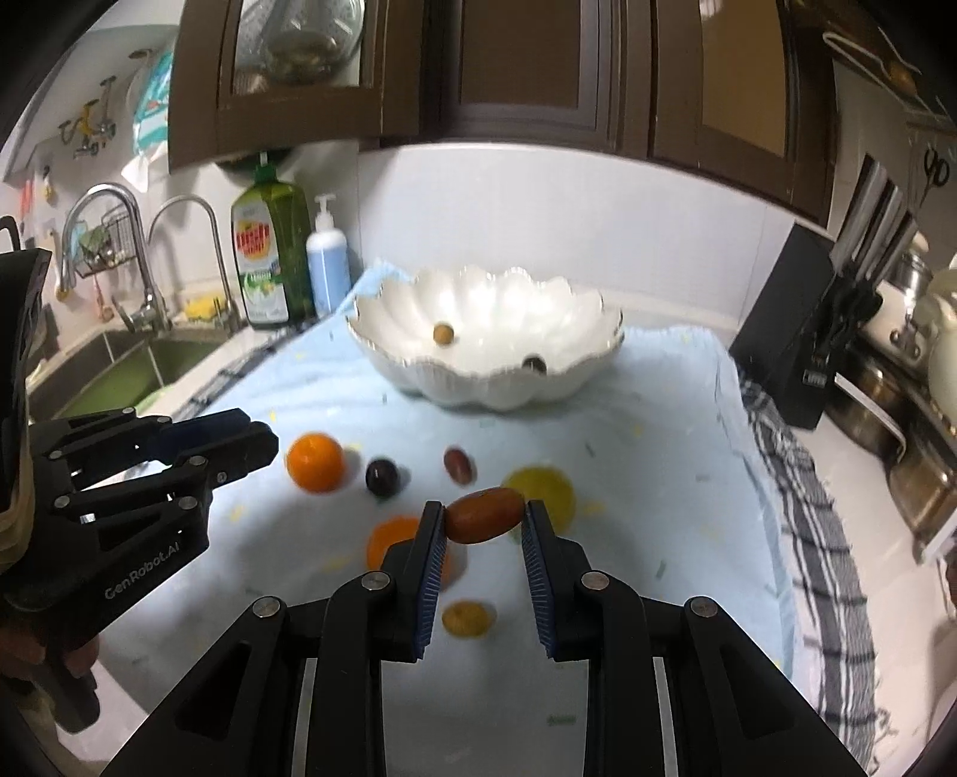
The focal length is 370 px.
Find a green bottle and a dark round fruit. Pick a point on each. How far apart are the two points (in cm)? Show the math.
Green bottle: pixel (270, 214), depth ≈ 38.1 cm
Dark round fruit: pixel (383, 481), depth ≈ 24.3 cm
Difference in the image plane ≈ 37.9 cm
Depth difference = 38.1 − 24.3 = 13.8 cm
Straight-line distance = √(difference in the image plane² + depth difference²) = √(37.9² + 13.8²) = 40.3 cm
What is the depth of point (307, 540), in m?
0.214
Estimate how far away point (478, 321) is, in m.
0.472
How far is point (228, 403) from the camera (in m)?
0.326
